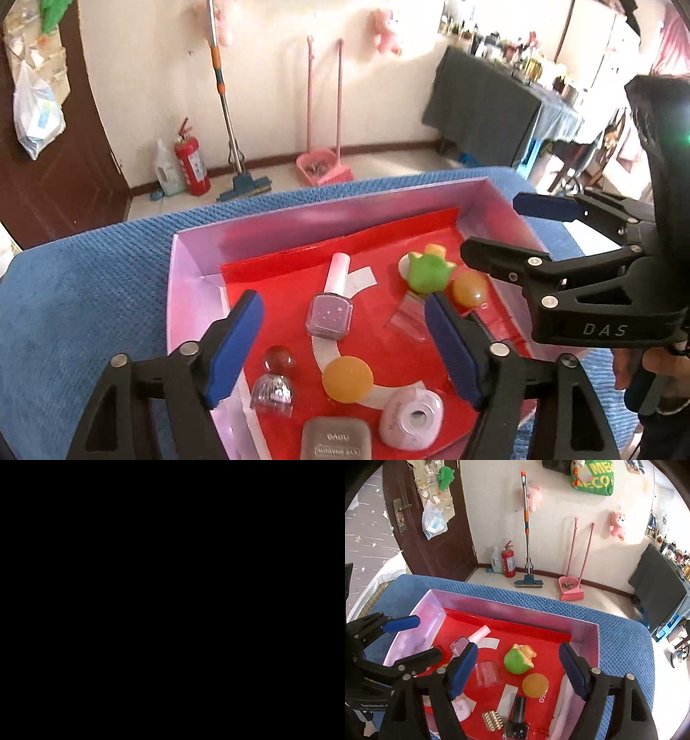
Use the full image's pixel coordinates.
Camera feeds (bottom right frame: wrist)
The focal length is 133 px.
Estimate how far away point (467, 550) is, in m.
1.261
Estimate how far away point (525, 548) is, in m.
1.219
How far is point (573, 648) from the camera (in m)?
0.206
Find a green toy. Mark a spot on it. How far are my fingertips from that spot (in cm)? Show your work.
Where the fingertips would meet: pixel (519, 646), depth: about 12.9 cm
Green toy: pixel (518, 661), depth: about 18.3 cm
Forward = object depth - fingertip depth = 18.3 - 12.9 = 5.4 cm
Right of the fingertips: about 0.0 cm
Down from the fingertips: about 3.9 cm
Straight-line distance = sqrt(forward^2 + right^2 + down^2) = sqrt(5.4^2 + 0.0^2 + 3.9^2) = 6.7 cm
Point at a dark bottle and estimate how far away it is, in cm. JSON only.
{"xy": [517, 721], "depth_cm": 13.3}
